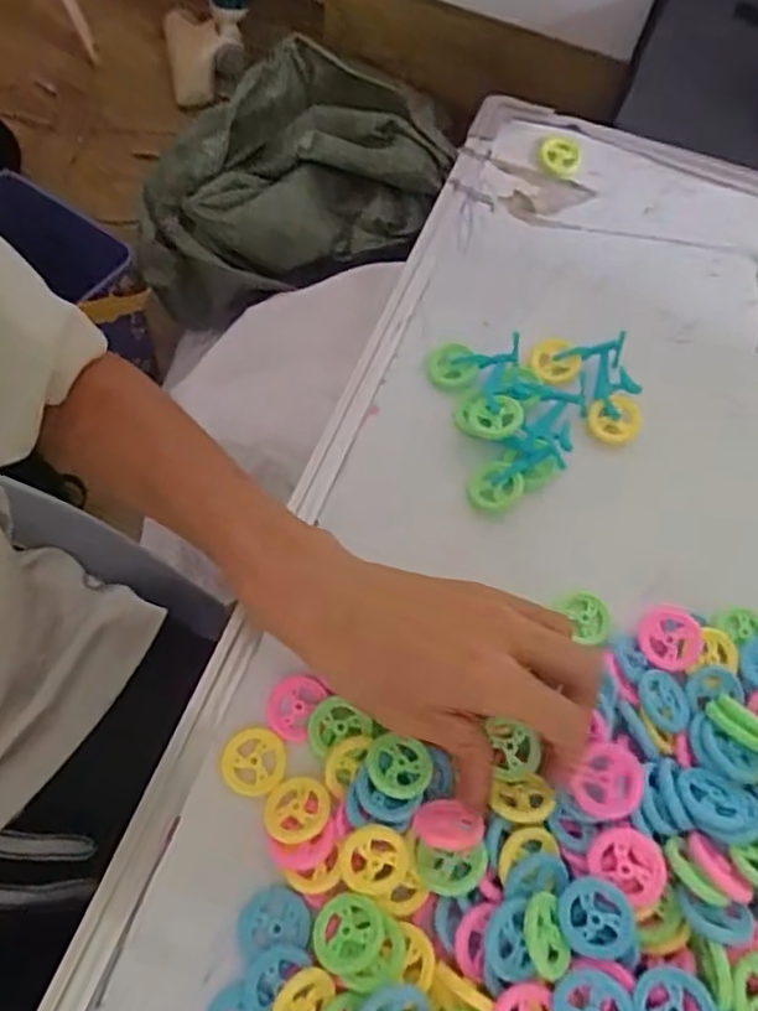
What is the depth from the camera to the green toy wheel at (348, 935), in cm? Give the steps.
Edges: (346, 892), (346, 977)
Actual span across the view ~ 3.5 cm
Span in the image = 977 - 892 = 85 px
Focal length ~ 720 px
Distance = focal length * actual span / span in the image = 720 * 3.5 / 85 = 29.6 cm
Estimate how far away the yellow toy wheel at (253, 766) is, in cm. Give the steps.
Edges: (253, 726), (253, 798)
Actual span across the view ~ 3.3 cm
Span in the image = 798 - 726 = 72 px
Distance = focal length * actual span / span in the image = 720 * 3.3 / 72 = 33.0 cm
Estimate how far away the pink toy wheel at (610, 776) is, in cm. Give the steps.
Edges: (606, 741), (606, 821)
Actual span across the view ~ 3.4 cm
Span in the image = 821 - 741 = 80 px
Distance = focal length * actual span / span in the image = 720 * 3.4 / 80 = 30.6 cm
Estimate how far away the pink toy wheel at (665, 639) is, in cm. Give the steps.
Edges: (636, 641), (703, 641)
Actual span across the view ~ 3.3 cm
Span in the image = 703 - 636 = 67 px
Distance = focal length * actual span / span in the image = 720 * 3.3 / 67 = 35.5 cm
